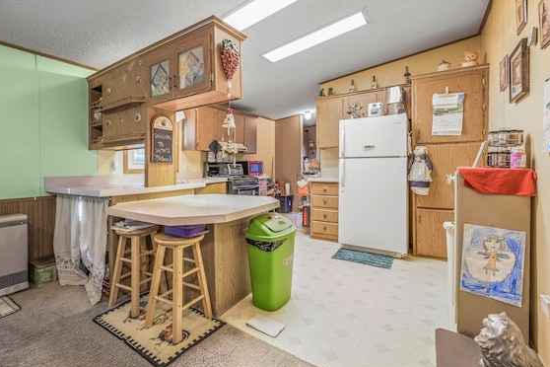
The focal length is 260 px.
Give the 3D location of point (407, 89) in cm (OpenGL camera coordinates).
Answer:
(179, 128, -367)

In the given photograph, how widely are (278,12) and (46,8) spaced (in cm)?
198

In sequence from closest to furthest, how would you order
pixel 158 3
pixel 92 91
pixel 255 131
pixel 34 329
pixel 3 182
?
pixel 34 329 → pixel 158 3 → pixel 3 182 → pixel 92 91 → pixel 255 131

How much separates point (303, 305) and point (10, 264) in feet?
8.87

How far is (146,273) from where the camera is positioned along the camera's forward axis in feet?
6.89

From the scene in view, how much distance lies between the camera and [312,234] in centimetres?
419

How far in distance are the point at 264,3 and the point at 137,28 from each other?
122 cm

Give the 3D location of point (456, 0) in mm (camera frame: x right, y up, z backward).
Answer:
(1781, 1802, -2698)

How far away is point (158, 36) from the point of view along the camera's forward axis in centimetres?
259

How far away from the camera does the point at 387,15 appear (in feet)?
9.21

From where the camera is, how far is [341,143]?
3.60m

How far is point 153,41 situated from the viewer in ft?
8.76

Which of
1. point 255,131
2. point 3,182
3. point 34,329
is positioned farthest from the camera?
point 255,131

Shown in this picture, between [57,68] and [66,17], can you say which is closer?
[66,17]

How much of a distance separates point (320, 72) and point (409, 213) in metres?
2.46

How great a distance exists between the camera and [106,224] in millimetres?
2177

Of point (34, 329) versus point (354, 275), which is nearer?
point (34, 329)

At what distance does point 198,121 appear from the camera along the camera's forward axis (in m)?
4.28

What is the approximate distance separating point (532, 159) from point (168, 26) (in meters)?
2.98

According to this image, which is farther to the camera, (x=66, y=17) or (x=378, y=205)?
(x=378, y=205)

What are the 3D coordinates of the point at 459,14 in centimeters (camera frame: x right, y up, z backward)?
(197, 182, -294)

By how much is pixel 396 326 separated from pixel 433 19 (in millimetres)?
3139

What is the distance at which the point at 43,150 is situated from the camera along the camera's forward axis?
9.01ft
